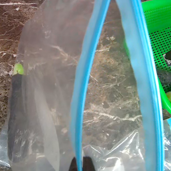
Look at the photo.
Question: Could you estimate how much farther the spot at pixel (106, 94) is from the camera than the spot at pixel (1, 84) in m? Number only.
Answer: 0.062

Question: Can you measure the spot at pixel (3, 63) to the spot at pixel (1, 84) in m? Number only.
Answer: 0.042

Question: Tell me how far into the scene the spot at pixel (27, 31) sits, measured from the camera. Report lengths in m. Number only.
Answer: 0.380

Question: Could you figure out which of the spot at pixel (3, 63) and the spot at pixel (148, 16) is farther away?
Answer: spot at pixel (148, 16)

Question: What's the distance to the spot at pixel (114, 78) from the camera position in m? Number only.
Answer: 0.428

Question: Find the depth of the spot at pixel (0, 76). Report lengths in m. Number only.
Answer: 0.355

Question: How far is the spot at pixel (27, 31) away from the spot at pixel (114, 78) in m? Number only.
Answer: 0.232

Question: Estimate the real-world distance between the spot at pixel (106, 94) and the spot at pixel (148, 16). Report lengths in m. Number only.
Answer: 0.214

